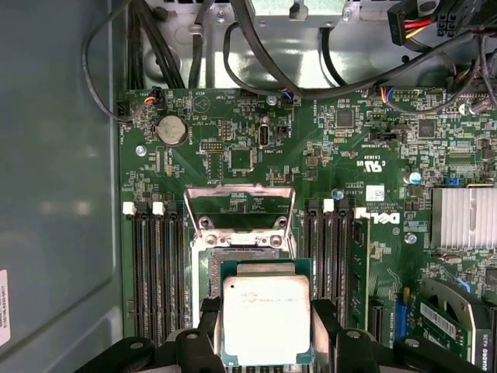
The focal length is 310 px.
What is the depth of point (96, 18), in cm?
19.6
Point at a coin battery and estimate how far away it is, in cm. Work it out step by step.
Pixel: (172, 129)
Endpoints: (160, 117), (184, 142)
Size in pixels = √((184 − 160)² + (142 − 117)²) = 35 px
Real size ≈ 2.4 cm
Depth = focal length × real size ÷ size in pixels = 310 × 2.4 ÷ 35 = 21.3 cm
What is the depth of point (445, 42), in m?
0.193
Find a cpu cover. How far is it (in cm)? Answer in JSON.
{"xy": [239, 190], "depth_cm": 22.1}
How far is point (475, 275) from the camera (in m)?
0.220
